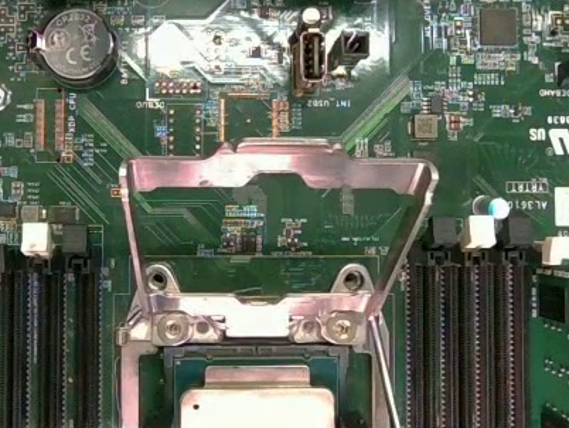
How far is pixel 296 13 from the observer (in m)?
0.16

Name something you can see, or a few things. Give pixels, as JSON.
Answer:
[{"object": "cpu cover", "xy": [183, 176]}]

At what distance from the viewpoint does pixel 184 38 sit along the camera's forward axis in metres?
0.16

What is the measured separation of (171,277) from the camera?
157mm

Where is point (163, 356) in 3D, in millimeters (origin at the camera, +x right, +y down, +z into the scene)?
(-33, 39, 152)

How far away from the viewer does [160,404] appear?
155 mm

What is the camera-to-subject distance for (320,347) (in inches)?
6.24

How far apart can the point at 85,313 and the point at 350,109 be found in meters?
0.10

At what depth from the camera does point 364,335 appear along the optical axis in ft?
0.53

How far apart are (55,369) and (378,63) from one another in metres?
0.13

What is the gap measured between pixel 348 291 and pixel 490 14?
0.301 feet

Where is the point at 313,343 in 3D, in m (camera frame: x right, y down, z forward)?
(0.008, 0.036, 0.158)

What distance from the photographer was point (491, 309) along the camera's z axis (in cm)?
16.5

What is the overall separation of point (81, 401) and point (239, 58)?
0.351 feet

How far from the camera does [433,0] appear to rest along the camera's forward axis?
16.9cm
